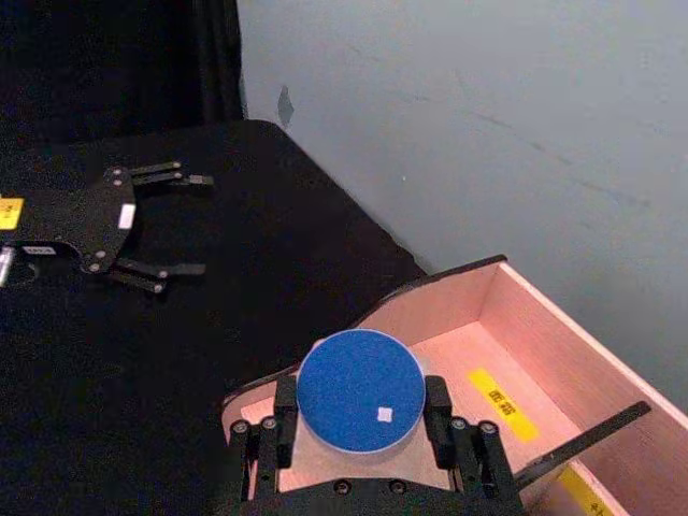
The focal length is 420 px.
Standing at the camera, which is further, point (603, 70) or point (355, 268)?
point (355, 268)

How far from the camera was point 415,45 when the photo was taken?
393 millimetres

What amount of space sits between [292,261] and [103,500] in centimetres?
27.4

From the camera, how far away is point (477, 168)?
0.368 metres

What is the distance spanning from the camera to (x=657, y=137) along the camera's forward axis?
239mm

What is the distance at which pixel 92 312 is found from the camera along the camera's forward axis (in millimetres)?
401

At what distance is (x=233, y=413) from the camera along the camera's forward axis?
23.9 cm

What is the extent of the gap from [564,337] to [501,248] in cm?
14.9

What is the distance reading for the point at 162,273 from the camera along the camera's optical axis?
0.280m

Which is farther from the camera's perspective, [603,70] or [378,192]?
[378,192]

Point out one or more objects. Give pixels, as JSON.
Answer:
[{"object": "blue lid", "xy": [360, 386]}]

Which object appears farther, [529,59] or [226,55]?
[226,55]

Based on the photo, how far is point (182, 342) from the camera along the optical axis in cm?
38.0

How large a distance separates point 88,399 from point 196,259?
0.593ft

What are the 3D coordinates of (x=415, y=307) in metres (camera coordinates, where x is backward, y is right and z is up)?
(-0.256, 0.044, -0.030)

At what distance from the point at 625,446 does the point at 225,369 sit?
11.18 inches

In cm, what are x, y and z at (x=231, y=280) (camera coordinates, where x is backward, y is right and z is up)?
(-44.7, -11.6, -2.3)

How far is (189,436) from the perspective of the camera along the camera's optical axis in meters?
0.312
